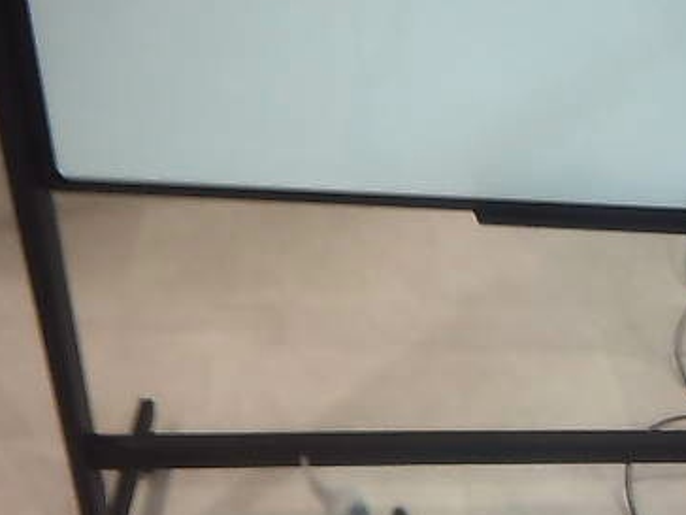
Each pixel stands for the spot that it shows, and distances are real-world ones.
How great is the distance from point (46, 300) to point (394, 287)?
0.928 metres

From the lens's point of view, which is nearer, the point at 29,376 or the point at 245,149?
the point at 245,149

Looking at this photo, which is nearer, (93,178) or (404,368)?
(93,178)

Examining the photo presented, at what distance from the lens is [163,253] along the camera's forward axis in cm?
178.0

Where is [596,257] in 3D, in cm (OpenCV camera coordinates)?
(54.5, 0.2, 180.1)

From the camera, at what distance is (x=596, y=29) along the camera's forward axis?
68.3 centimetres

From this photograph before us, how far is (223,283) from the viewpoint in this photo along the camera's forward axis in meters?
1.713

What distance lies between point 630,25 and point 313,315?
105.5cm

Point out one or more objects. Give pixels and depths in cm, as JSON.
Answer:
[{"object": "low crossbar", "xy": [555, 449], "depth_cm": 101.9}]

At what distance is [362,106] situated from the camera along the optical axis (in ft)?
2.428

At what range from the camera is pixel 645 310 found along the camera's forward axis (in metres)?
1.676

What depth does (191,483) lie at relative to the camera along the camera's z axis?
1.369 m

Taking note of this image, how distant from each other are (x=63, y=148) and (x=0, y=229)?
113.8cm

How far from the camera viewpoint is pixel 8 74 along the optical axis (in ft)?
2.370

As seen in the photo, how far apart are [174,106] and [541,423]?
0.949 meters

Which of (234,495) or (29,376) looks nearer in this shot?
(234,495)

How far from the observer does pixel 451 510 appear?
1328mm

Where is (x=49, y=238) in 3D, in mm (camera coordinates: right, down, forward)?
(-267, -19, 835)
